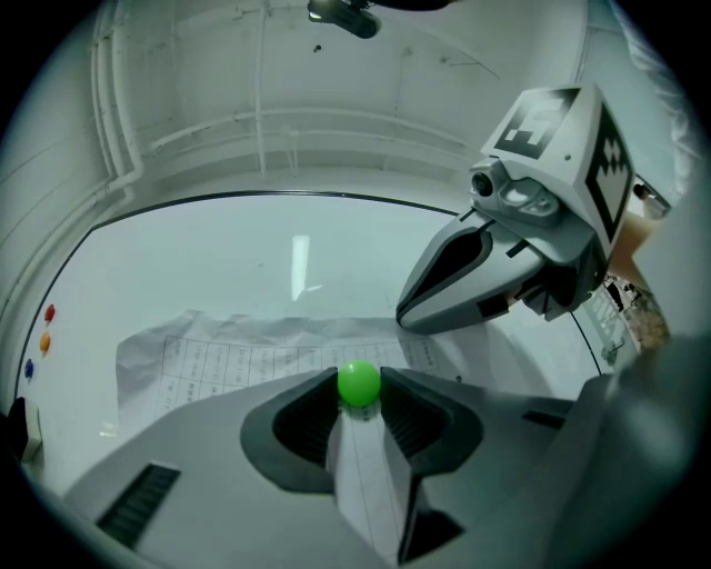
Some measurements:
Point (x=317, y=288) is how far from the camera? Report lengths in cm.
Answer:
14.5
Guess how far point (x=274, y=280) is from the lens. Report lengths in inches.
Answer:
5.5
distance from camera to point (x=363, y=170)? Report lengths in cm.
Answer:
169.3
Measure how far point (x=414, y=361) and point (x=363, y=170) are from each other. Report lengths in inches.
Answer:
82.2
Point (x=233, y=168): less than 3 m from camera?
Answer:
Yes.
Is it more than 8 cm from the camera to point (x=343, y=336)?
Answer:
Yes.
